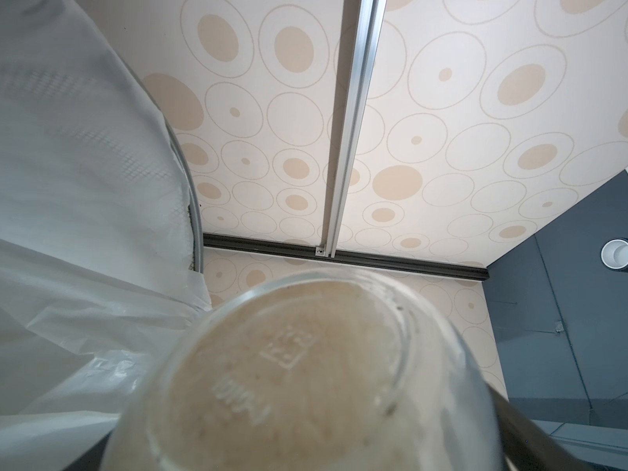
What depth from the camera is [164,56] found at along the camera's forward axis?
16.40 inches

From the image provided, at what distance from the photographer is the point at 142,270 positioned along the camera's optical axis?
0.212m

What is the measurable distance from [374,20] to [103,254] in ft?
1.183

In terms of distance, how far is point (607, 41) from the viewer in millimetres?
325

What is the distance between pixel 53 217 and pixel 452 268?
913mm

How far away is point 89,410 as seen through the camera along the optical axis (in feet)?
0.585

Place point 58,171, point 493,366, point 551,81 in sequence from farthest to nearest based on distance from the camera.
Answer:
point 493,366 → point 551,81 → point 58,171

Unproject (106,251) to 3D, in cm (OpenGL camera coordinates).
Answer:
(-15.8, -1.2, -20.6)

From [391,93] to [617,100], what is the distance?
338 millimetres

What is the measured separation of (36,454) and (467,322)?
0.895 meters

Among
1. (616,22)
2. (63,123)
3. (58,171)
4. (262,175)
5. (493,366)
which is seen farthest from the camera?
(493,366)

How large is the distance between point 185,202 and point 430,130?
430 mm

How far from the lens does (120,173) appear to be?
0.582 feet

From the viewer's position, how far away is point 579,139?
43.9 centimetres

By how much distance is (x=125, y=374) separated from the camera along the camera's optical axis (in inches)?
7.49

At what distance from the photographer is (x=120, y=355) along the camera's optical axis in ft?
0.626

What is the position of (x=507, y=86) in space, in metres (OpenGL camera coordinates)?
(0.292, 0.210, -0.384)

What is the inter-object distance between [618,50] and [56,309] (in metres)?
0.667

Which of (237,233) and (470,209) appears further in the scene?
(237,233)

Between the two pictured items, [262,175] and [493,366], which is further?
[493,366]

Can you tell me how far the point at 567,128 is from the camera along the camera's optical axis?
0.425m

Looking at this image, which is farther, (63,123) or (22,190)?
(22,190)

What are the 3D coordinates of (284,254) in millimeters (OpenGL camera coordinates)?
(-91, -56, -838)
